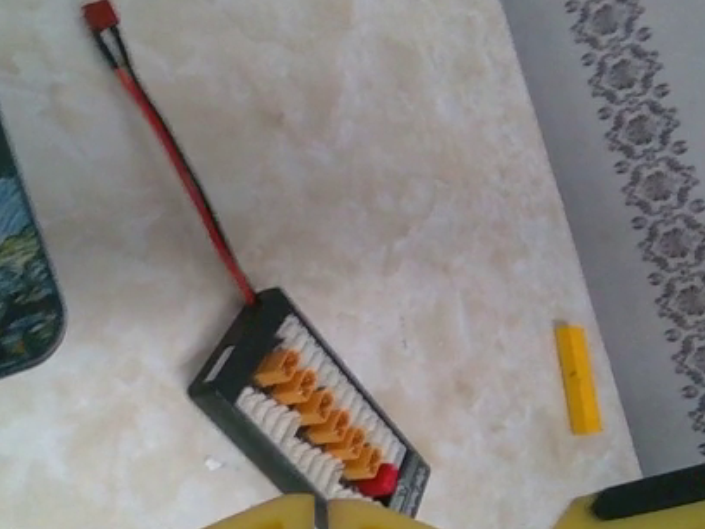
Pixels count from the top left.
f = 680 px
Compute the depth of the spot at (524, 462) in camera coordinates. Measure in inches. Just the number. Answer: 19.5
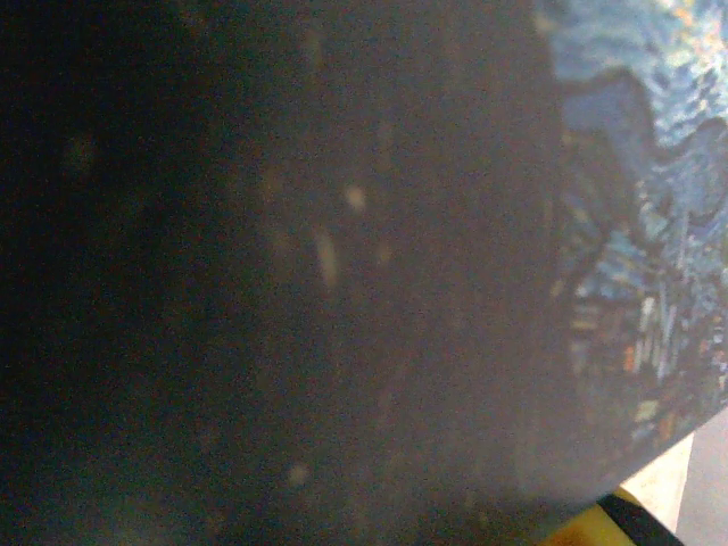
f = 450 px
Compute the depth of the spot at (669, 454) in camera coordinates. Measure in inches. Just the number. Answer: 16.2
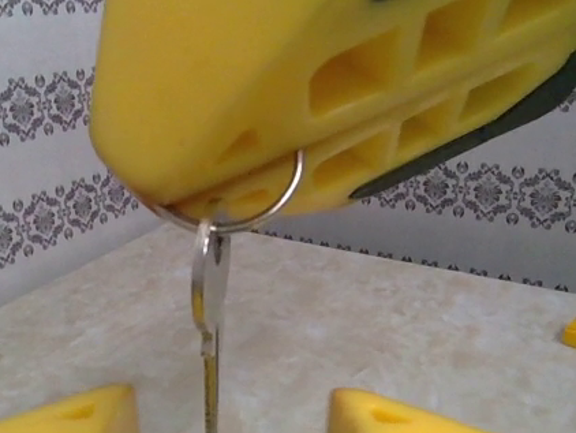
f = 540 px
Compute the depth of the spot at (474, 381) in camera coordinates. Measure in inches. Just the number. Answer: 17.3
